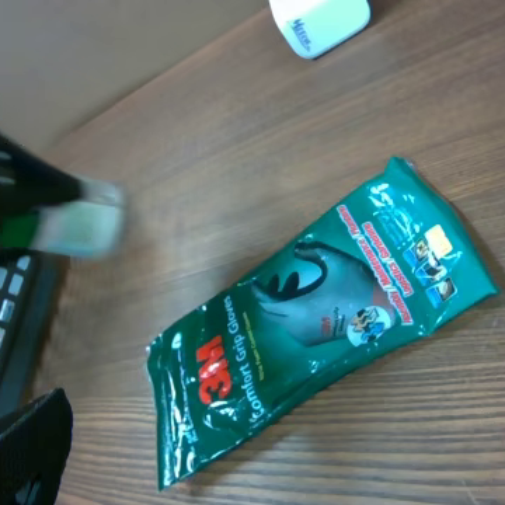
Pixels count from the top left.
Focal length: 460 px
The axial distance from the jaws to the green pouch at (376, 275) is 0.214 metres.
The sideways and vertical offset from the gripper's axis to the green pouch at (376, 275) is 0.060 metres to the right and 0.077 metres down.
